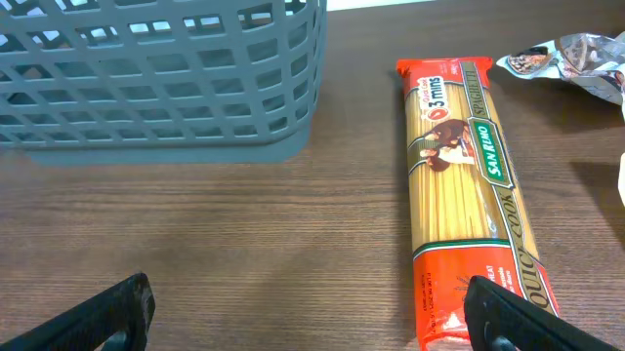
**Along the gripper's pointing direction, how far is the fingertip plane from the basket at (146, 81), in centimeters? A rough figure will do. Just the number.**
17

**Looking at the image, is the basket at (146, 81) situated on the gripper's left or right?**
left

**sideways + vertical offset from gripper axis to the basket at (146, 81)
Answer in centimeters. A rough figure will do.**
12 left / 4 up

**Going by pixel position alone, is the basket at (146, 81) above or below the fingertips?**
above

